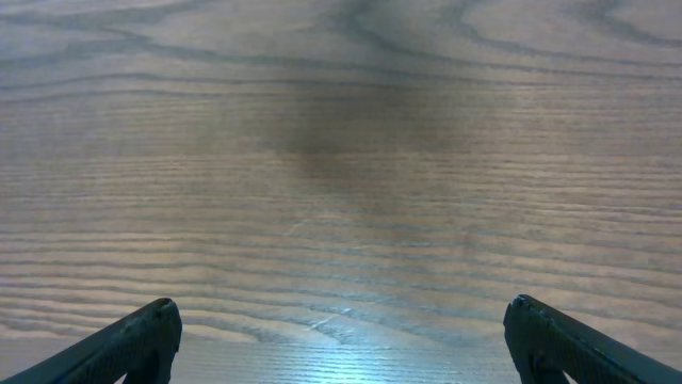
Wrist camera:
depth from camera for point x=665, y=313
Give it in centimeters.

about 23.8 centimeters

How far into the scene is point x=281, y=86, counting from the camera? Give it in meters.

about 0.282 meters

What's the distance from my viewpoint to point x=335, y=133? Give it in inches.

about 10.8 inches

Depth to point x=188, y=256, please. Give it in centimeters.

about 26.8 centimeters

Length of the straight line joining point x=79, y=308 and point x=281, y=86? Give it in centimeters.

about 23.7 centimeters

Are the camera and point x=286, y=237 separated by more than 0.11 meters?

yes

